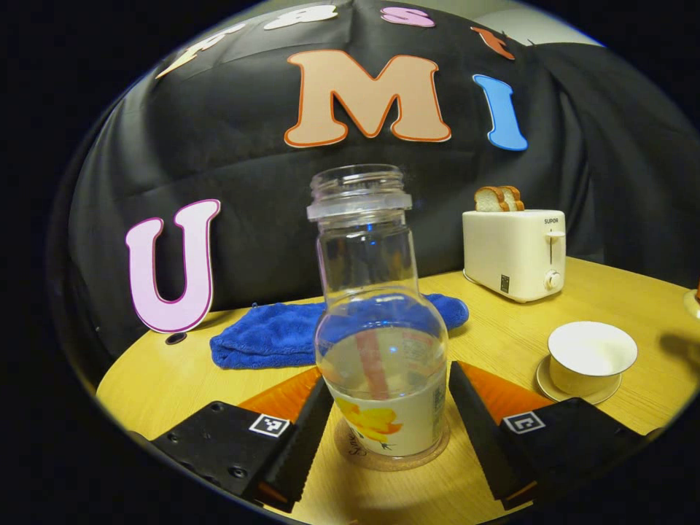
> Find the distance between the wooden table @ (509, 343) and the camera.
Roughly 21.6 cm from the viewpoint.
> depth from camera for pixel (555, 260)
Around 27.5 cm.
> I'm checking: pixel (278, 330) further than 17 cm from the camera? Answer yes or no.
Yes.
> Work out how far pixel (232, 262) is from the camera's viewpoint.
That's 47.6 cm.
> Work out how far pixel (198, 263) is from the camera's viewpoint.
It's about 42.7 cm away.
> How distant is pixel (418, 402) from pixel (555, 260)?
Around 37.2 cm, point to point.
